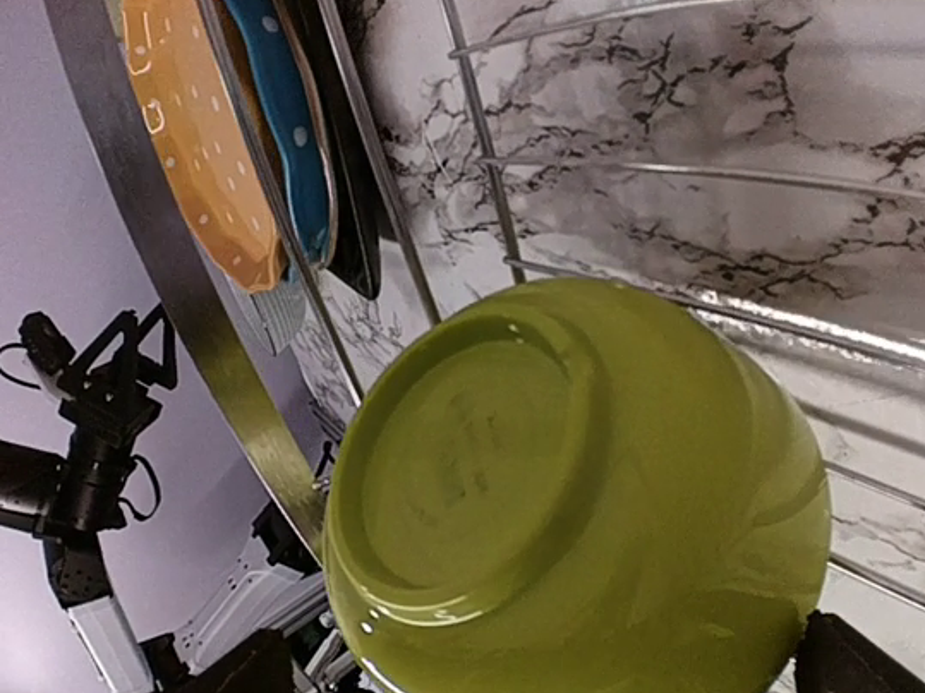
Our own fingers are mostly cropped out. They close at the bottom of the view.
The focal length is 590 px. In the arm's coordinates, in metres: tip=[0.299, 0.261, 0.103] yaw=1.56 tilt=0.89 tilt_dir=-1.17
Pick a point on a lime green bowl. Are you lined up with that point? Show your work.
Lime green bowl: pixel (577, 530)
Spot straight below the gripper: (549, 663)
Error right in the image ~ -0.005 m, after correcting for the viewing angle (in raw pixels, the point is right of the landing spot)
Error up in the image ~ 0.031 m
Image right, in the arm's axes = (cos(yaw), sin(yaw)) = (cos(1.56), sin(1.56)) = (0.011, 1.000)
Image up, in the arm's axes = (-sin(yaw), cos(yaw)) = (-1.000, 0.011)
Move = error right * image right + error up * image up = -0.005 * (0.011, 1.000) + 0.031 * (-1.000, 0.011) = (-0.031, -0.005) m
Goal = tip + move = (0.299, 0.261) + (-0.031, -0.005) = (0.268, 0.256) m
Distance to move = sqrt((-0.031)**2 + (-0.005)**2) = 0.031 m
Lined up (within 0.02 m)? 0.031 >= 0.02, so no
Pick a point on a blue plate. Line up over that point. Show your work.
Blue plate: pixel (296, 110)
Spot straight below the gripper: (549, 663)
Error right in the image ~ -0.195 m
Error up in the image ~ 0.034 m
Image right, in the arm's axes = (cos(yaw), sin(yaw)) = (cos(1.56), sin(1.56)) = (0.011, 1.000)
Image up, in the arm's axes = (-sin(yaw), cos(yaw)) = (-1.000, 0.011)
Move = error right * image right + error up * image up = -0.195 * (0.011, 1.000) + 0.034 * (-1.000, 0.011) = (-0.036, -0.195) m
Goal = tip + move = (0.299, 0.261) + (-0.036, -0.195) = (0.263, 0.066) m
Distance to move = sqrt((-0.036)**2 + (-0.195)**2) = 0.198 m
Lined up to begin with (within 0.02 m)? 0.198 >= 0.02, so no
